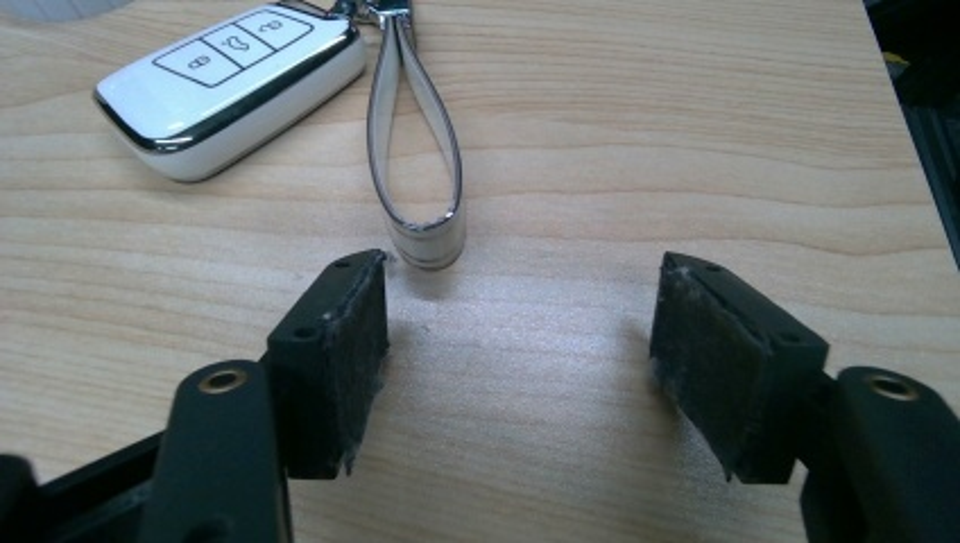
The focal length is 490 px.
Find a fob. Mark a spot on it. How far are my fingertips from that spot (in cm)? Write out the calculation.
Where the fingertips would meet: pixel (518, 299), depth ≈ 11.2 cm
Fob: pixel (211, 96), depth ≈ 12.3 cm
Forward = object depth - fingertip depth = 12.3 - 11.2 = 1.1 cm
Right of the fingertips ≈ -7.6 cm
Down from the fingertips ≈ -5.0 cm
Total distance = √(forward² + right² + down²) = √(1.1² + (-7.6)² + (-5.0)²) = 9.2 cm
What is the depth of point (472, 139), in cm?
13.8
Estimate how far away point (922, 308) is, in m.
0.113
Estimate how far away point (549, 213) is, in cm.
12.6
